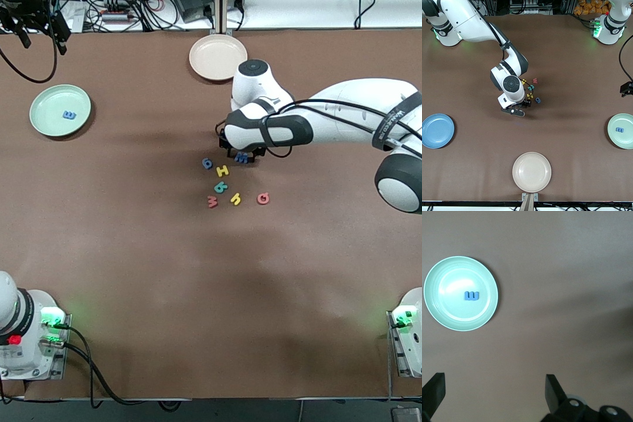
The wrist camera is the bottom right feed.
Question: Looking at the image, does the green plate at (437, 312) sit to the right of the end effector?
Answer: no

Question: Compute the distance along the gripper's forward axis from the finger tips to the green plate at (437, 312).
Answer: 12.5 inches

